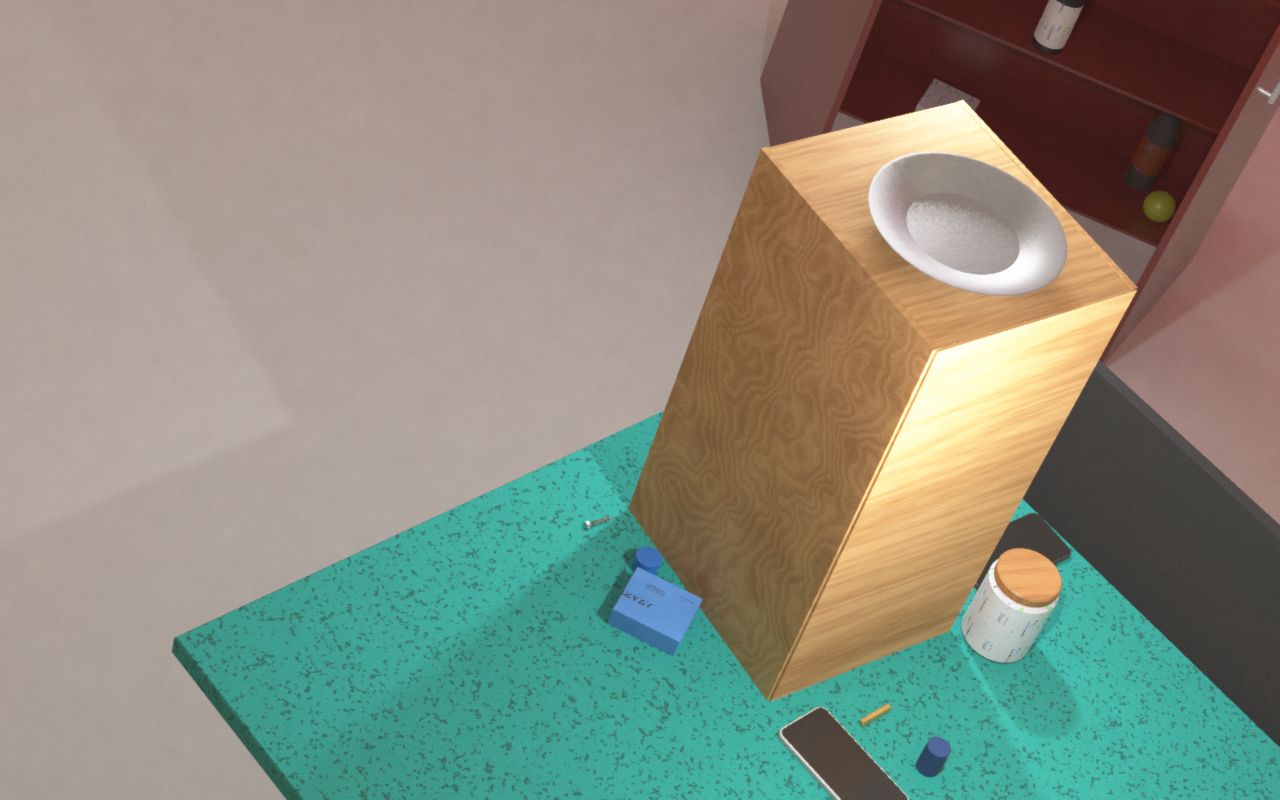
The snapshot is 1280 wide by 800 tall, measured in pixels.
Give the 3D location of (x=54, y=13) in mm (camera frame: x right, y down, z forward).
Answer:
(-1054, -696, 4202)

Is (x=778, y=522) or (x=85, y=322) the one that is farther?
(x=85, y=322)

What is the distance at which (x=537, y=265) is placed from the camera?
159.77 inches

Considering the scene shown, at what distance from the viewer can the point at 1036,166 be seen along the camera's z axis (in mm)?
4599

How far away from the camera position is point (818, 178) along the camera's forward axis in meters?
2.42

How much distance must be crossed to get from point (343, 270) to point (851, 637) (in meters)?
1.54

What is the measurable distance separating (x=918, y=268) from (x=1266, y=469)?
6.656ft

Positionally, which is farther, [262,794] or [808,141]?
[262,794]

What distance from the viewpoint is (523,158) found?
13.928 ft

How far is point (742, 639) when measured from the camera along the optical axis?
2.70 meters

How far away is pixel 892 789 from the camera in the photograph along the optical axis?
8.640 feet

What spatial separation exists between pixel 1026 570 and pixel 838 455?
420mm

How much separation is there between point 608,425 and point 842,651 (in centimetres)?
120.1

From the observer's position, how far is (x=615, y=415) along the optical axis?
12.646 ft

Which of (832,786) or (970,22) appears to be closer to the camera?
(832,786)

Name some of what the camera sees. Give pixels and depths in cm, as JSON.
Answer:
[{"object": "plate", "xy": [967, 224], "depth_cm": 242.3}]

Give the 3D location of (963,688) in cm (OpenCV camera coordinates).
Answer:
(38.4, 34.3, 277.3)

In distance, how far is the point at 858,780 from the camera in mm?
2630
